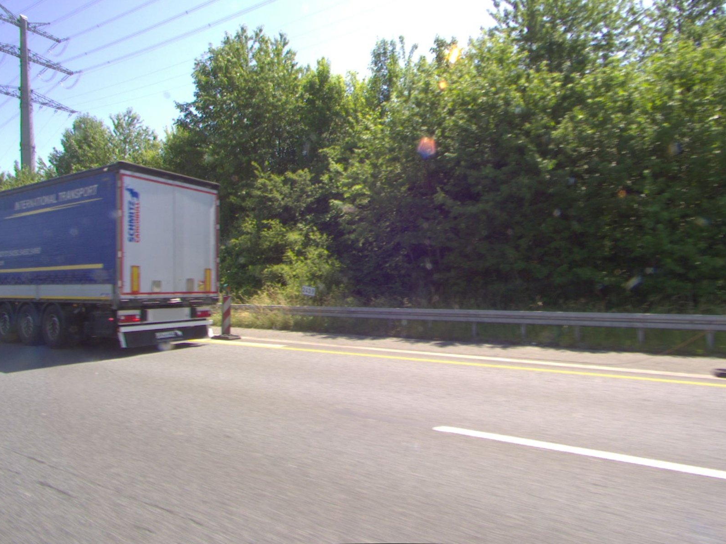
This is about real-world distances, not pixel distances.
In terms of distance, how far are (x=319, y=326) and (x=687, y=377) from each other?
10301 millimetres

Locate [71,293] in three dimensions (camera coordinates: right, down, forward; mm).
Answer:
(-6730, 497, 10763)

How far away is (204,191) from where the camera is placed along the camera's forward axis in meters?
11.0

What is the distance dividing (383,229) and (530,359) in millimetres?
9021

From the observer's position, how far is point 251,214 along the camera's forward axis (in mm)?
21767

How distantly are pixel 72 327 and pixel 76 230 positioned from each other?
2.19m

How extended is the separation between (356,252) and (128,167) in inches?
385

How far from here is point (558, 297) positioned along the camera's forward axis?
14862 mm

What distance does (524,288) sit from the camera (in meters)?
15.2

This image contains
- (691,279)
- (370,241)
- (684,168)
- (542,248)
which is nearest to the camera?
(691,279)

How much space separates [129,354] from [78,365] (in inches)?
51.9

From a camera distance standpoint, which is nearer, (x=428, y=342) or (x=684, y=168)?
(x=428, y=342)

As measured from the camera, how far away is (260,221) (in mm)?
20896

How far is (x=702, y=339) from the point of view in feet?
30.6

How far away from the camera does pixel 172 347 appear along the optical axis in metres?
11.1

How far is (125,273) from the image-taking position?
9.60 m

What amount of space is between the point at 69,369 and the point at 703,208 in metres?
15.3

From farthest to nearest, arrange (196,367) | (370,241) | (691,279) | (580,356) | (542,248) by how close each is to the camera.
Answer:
1. (370,241)
2. (542,248)
3. (691,279)
4. (580,356)
5. (196,367)

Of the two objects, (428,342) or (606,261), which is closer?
(428,342)

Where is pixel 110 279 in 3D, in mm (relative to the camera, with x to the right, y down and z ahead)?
(-5425, 148, 9951)

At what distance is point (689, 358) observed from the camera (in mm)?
8611

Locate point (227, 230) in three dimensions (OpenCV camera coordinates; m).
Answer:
(-3.42, -1.02, 11.52)

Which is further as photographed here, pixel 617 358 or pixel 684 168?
pixel 684 168
